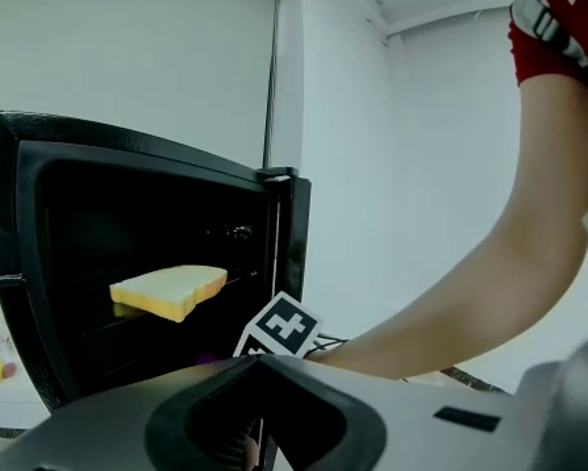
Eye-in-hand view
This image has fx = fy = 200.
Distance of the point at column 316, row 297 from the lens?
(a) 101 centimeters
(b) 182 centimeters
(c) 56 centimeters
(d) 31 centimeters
a

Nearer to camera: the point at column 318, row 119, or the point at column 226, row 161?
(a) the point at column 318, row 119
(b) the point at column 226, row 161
b

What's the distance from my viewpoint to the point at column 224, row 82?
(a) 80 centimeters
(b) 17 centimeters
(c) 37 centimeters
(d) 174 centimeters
a

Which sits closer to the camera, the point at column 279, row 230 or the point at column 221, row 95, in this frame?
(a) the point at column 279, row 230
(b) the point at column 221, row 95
a

